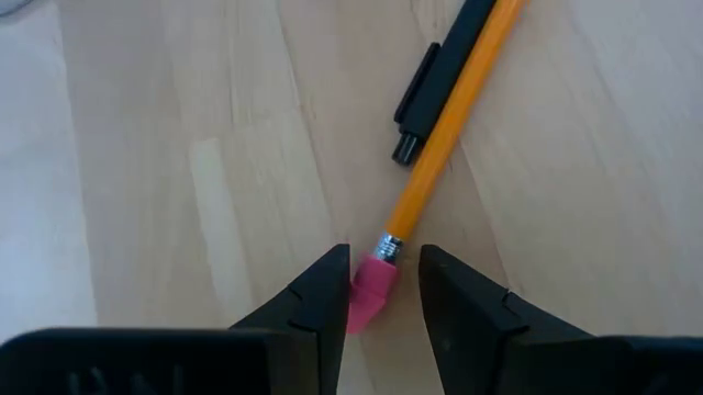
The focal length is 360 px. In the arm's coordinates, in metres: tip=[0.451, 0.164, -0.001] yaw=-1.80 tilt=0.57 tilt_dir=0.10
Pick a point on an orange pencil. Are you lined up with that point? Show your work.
Orange pencil: pixel (375, 278)
Spot straight below the gripper: (387, 262)
Gap right in the picture ≈ -0.003 m
Gap up in the picture ≈ -0.004 m
Picture right, in the arm's axes = (cos(yaw), sin(yaw)) = (cos(-1.80), sin(-1.80)) = (-0.227, -0.974)
Picture up, in the arm's axes = (-sin(yaw), cos(yaw)) = (0.974, -0.227)
Move = gap right × picture right + gap up × picture up = -0.003 × (-0.227, -0.974) + (-0.004) × (0.974, -0.227) = (-0.003, 0.004) m
New position = tip + move = (0.451, 0.164) + (-0.003, 0.004) = (0.448, 0.168) m
Distance to move = √((-0.003)² + 0.004²) = 0.005 m
Lined up (within 0.02 m)? 0.005 < 0.02, so yes
